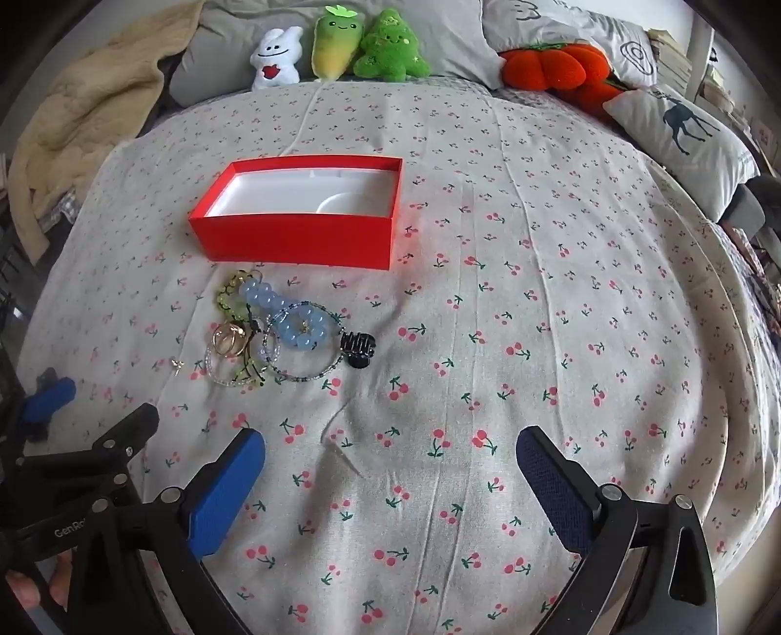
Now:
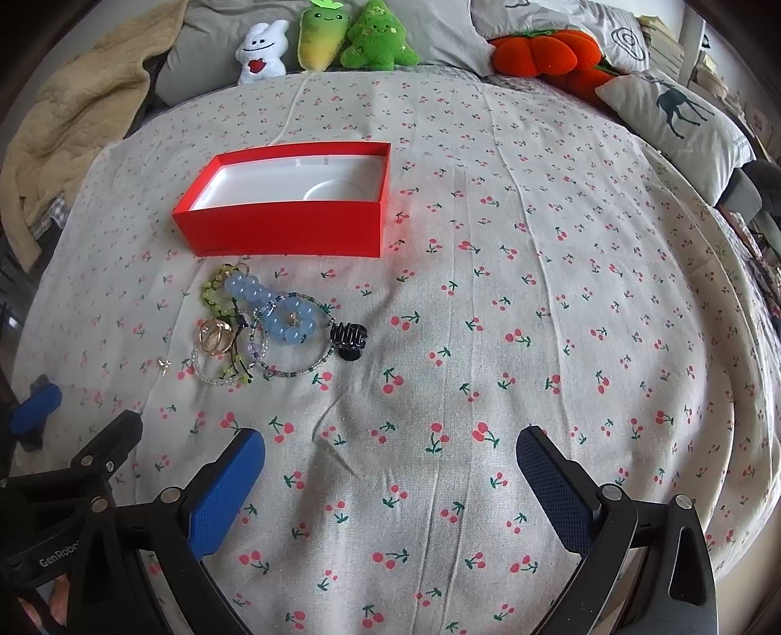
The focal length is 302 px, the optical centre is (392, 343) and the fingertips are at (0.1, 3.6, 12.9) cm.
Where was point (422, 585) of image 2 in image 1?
[421, 583]
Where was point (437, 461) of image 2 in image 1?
[438, 465]
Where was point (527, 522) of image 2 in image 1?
[522, 526]
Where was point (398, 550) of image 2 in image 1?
[398, 548]
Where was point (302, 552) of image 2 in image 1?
[307, 548]
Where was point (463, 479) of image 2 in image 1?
[462, 483]
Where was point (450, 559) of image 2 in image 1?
[448, 558]
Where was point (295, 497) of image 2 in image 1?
[302, 495]
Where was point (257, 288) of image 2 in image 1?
[270, 295]
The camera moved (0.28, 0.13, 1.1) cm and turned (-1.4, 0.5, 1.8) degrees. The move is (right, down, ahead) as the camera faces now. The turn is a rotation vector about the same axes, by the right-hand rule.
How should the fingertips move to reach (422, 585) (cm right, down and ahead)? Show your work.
In image 1: (421, 583)
Lens distortion: too large to triangulate
Depth ≈ 12.4 cm
Right of the camera ≈ 1.7 cm
Down from the camera ≈ 13.1 cm
Offset = (right, down, depth) − fingertips = (1.7, 13.1, 12.4) − (0.1, 3.6, 12.9) = (1.6, 9.5, -0.5) cm
If I closed now, would that point be between the fingertips? no
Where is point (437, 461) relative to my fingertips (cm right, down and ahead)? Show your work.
In image 1: (438, 465)
Lens distortion: small
Corrected for the turn = (438, 465) rotated by (1.4, -0.5, -1.8) degrees = (439, 455)
Disparity in y = 455 − 461 = -6 px, too small to triangulate
Depth ≈ 15.5 cm
Right of the camera ≈ 2.5 cm
Down from the camera ≈ 6.5 cm
Offset = (right, down, depth) − fingertips = (2.5, 6.5, 15.5) − (0.1, 3.6, 12.9) = (2.4, 2.9, 2.6) cm
If I closed now, would that point be between the fingertips? no
